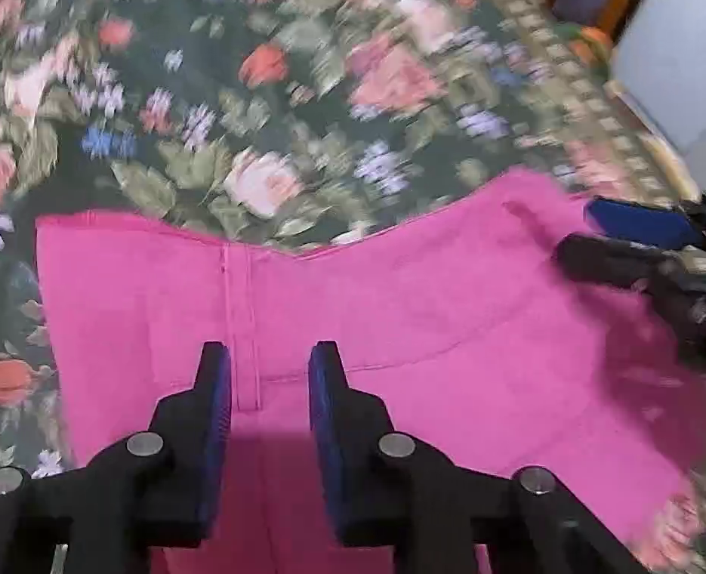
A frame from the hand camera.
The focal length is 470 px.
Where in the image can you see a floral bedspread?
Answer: x=268, y=57
